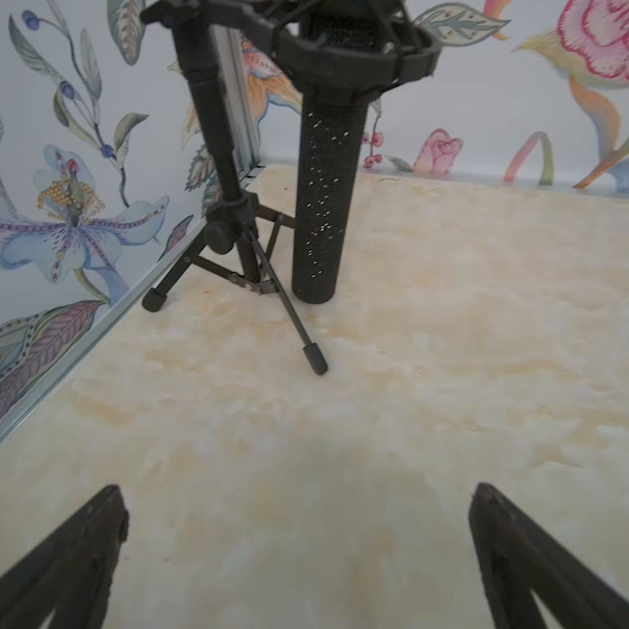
<question>How far ahead along the tool axis is the tripod at column 229, row 232 from the TCP?
[A] 248 mm [B] 177 mm</question>
<answer>B</answer>
<question>What two moves in the plane normal to the approach direction would put the TCP in line with the tripod at column 229, row 232?
[A] 48 mm left, then 21 mm up [B] 48 mm right, then 21 mm down [C] 48 mm right, then 21 mm up [D] 48 mm left, then 21 mm down</question>
<answer>A</answer>
